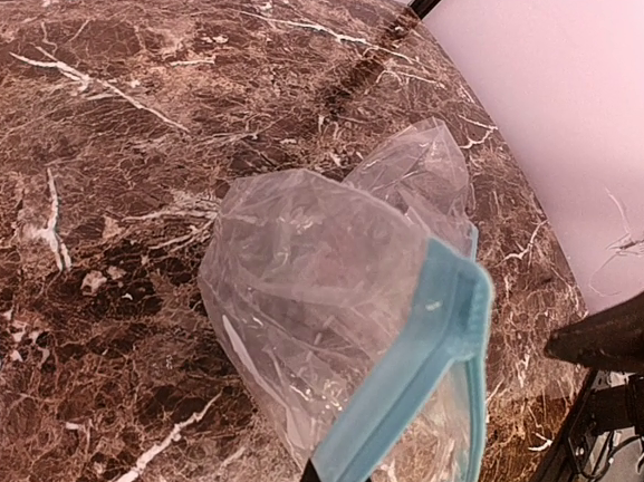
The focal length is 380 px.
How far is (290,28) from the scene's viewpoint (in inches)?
15.38

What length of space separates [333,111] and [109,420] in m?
0.321

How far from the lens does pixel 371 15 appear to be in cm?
51.6

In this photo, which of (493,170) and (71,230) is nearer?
(71,230)

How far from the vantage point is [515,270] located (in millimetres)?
427

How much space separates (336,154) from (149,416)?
0.259 m

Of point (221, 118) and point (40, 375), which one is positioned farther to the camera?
point (221, 118)

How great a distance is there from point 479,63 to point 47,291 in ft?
2.474

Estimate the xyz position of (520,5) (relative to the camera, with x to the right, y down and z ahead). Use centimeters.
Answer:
(36.0, -43.4, 54.3)

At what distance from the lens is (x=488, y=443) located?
0.295 meters

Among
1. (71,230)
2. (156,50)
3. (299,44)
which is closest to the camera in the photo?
(71,230)

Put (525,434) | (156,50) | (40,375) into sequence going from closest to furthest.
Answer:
(40,375) → (156,50) → (525,434)

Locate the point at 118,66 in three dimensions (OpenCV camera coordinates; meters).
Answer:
(-0.163, -0.141, 0.256)

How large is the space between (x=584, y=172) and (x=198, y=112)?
23.69 inches

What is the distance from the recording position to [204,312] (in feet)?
0.729

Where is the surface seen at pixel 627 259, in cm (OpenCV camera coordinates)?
(51.7, 2.7, 50.4)

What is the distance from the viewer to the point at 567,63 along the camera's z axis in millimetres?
512

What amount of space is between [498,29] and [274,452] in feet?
2.447

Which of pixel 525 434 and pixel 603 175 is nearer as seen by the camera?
pixel 525 434

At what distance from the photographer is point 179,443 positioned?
0.182 meters

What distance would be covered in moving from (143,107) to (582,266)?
0.690 meters

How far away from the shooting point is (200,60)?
0.302m

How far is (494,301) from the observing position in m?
0.378
